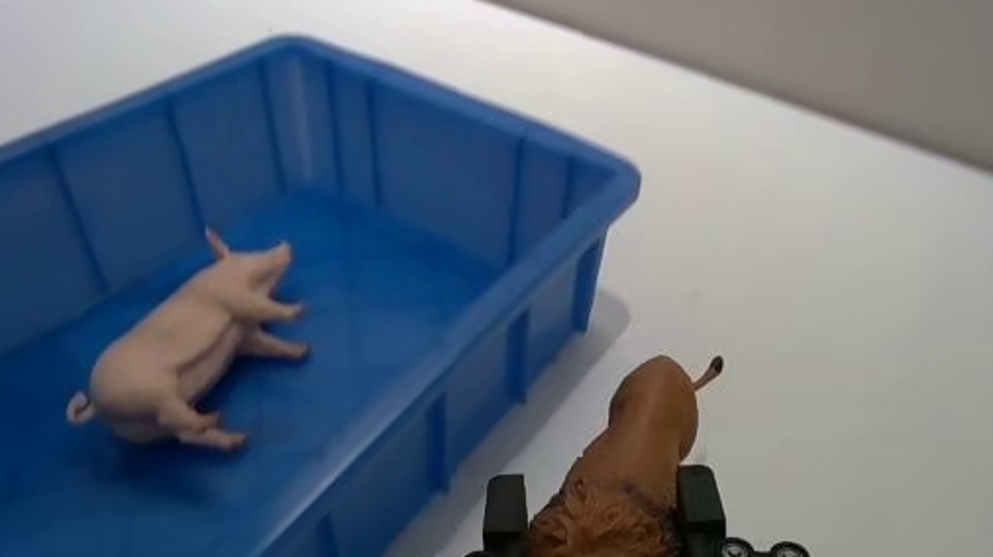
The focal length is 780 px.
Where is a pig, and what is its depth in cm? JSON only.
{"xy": [148, 379], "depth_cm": 24.5}
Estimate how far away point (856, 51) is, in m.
0.48
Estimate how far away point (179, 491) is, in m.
0.25
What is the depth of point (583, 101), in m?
0.48
